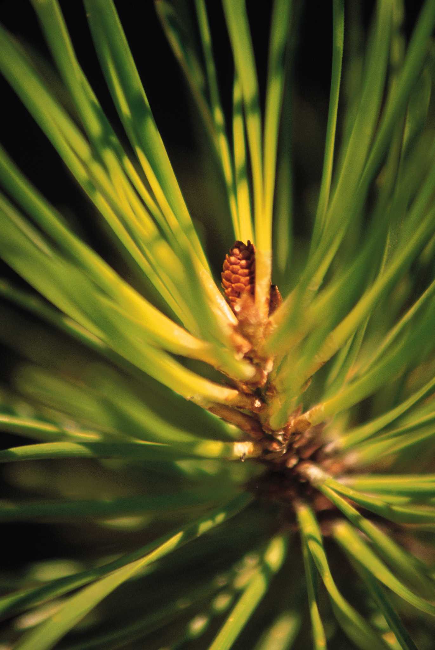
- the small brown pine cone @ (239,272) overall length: 1.2 centimetres.
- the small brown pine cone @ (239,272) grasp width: 0.6 centimetres.
